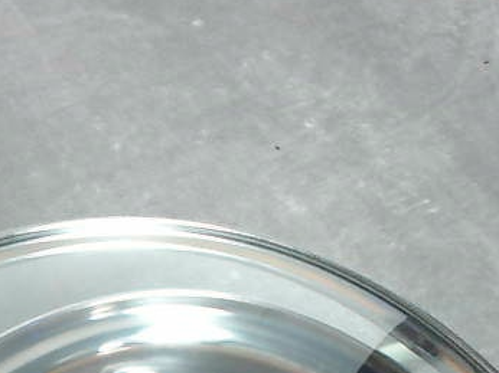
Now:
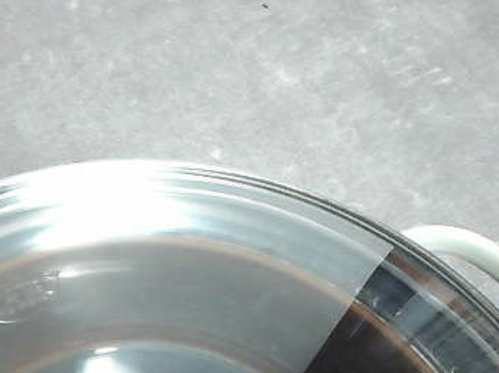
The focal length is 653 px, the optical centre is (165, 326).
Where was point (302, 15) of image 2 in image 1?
[309, 155]
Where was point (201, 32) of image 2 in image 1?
[223, 169]
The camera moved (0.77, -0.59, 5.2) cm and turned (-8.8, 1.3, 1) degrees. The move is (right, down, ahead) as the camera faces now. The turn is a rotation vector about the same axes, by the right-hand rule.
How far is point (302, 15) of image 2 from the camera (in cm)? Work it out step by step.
In image 1: (309, 155)
Lens distortion: small
Without the rotation = (309, 155) rotated by (8.8, -1.3, -1) degrees = (297, 41)
Disparity in y = 41 - 15 = 26 px
Pixels from centre = 41 - 326 = -285 px
Depth = (focal length * move down - pixels from centre * move ahead) / disparity = (653 * (-0.59) - (-285) * 5.2) / 26 = (-385.27 - (-1482)) / 26 = 1096.73 / 26 = 42.2 cm
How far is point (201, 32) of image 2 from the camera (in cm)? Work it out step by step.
In image 1: (223, 169)
Lens distortion: small
Without the rotation = (223, 169) rotated by (8.8, -1.3, -1) degrees = (207, 57)
Disparity in y = 57 - 32 = 25 px
Pixels from centre = 57 - 326 = -269 px
Depth = (focal length * move down - pixels from centre * move ahead) / disparity = (653 * (-0.59) - (-269) * 5.2) / 25 = (-385.27 - (-1398.8)) / 25 = 1013.53 / 25 = 40.5 cm
